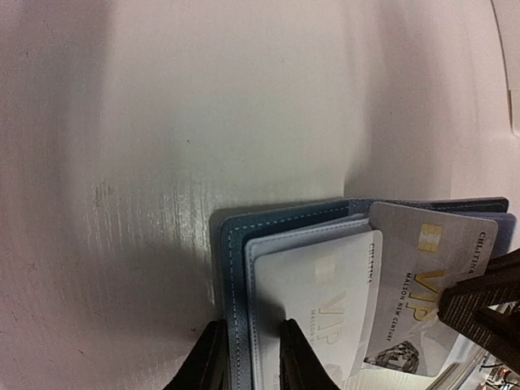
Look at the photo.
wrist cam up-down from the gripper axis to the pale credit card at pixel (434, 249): 32 mm up
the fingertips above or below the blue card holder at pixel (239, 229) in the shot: below
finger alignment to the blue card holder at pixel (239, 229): 4 mm to the left, 39 mm up
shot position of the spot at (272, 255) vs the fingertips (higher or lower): higher
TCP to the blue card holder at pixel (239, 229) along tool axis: 12 mm
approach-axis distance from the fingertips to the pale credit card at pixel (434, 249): 5 mm
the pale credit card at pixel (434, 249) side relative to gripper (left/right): right
